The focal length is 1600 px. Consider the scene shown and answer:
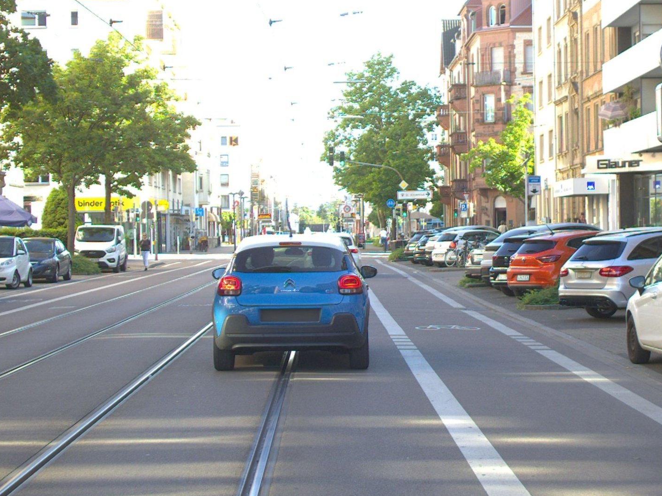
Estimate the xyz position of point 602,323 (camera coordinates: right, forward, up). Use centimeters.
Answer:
(424, 2494, -117)

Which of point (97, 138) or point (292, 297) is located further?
point (97, 138)

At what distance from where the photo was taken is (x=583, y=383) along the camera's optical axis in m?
15.7

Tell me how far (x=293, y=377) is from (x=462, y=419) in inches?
159

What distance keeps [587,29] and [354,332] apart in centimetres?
6420

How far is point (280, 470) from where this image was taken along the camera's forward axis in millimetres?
10058

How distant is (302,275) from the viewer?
16.6 meters

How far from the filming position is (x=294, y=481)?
945cm

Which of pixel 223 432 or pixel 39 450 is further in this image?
pixel 223 432

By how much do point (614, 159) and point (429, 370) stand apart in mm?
46399

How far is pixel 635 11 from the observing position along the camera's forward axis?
205 ft

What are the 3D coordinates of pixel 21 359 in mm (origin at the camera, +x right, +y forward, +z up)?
(-3610, 18705, -1297)

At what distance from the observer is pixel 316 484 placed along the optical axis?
30.8ft

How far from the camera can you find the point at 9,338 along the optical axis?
2259cm

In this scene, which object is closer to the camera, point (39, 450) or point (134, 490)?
point (134, 490)

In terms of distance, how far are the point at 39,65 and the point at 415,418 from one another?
22.1m

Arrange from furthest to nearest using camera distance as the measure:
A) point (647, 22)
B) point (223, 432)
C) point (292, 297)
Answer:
point (647, 22), point (292, 297), point (223, 432)

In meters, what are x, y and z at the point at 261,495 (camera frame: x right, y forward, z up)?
(-0.41, 9.39, -1.44)

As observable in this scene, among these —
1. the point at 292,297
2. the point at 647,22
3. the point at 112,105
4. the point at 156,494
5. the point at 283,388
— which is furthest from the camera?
the point at 112,105

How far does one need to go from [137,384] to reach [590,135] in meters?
65.1

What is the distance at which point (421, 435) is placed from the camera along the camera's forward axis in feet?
38.2

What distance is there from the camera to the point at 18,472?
10091 mm

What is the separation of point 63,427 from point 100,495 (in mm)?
3179
